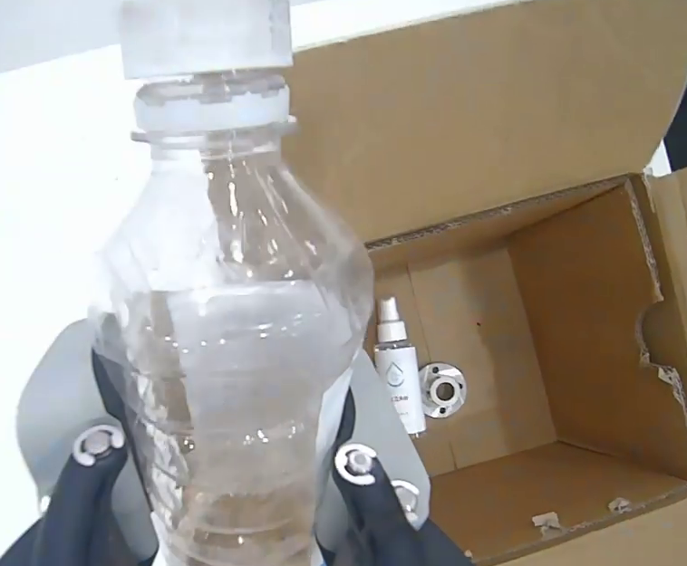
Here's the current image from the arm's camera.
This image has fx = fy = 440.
The estimated depth of pixel (34, 60) from the camera is 100 cm.
The estimated depth of pixel (576, 327) from the camera is 44 cm.
From the look of it, pixel (186, 330) is 8 cm from the camera.
